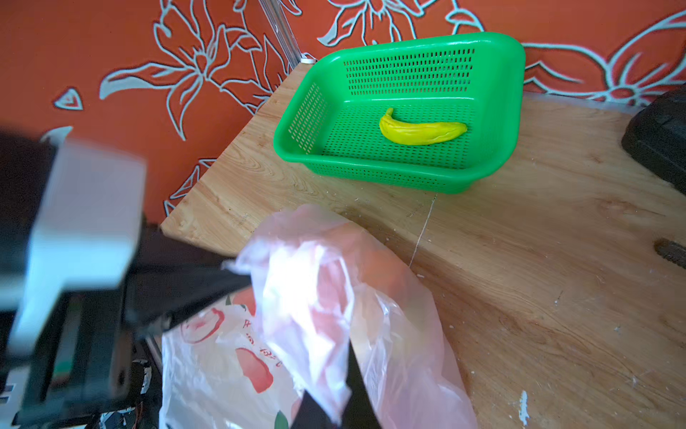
Prompt: Give the lateral move that would center the gripper on the green basket located at (493, 149).
Response: right: 0.211 m

Prompt: L/R offset to the yellow banana located at (420, 129) from the tips?
Response: right: 0.152 m

Prompt: how far till the fingertips are even with the yellow banana located at (420, 129)
Response: 0.362 m

Prompt: From this vantage point, how far off is the green basket located at (493, 149)?
Response: 0.313 m

